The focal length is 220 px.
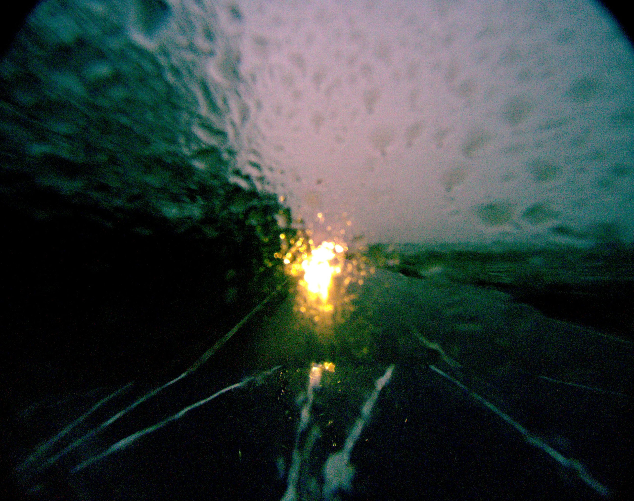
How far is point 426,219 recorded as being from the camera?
238cm

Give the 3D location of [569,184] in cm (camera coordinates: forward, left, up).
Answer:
(782, -883, 242)

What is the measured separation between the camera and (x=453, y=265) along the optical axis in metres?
35.5

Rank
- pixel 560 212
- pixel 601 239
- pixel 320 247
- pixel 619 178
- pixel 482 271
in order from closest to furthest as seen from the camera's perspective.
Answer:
pixel 320 247, pixel 619 178, pixel 601 239, pixel 560 212, pixel 482 271

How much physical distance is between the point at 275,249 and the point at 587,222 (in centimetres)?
4091

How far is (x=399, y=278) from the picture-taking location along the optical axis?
13.5 metres

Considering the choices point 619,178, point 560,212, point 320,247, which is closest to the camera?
point 320,247

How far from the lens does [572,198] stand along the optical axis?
25.9 ft

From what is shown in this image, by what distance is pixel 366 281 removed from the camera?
38.7 feet

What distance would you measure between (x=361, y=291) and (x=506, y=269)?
2882 cm

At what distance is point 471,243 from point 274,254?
3551 centimetres

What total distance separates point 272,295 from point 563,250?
10899 millimetres

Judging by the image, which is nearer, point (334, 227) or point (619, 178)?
point (334, 227)

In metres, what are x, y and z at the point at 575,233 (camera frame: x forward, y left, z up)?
(7.88, -9.10, 0.69)

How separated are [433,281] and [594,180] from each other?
7.17 meters

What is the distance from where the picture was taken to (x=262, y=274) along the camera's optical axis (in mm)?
18952

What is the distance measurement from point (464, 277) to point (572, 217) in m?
14.6

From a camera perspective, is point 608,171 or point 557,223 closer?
point 608,171

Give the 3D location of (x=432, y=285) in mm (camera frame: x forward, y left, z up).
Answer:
(10721, -5484, -1580)

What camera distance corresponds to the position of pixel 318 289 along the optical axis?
9525mm

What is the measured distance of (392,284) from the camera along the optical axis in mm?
11031

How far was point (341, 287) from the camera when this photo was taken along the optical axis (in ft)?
32.5

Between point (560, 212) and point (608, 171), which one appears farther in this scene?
point (560, 212)
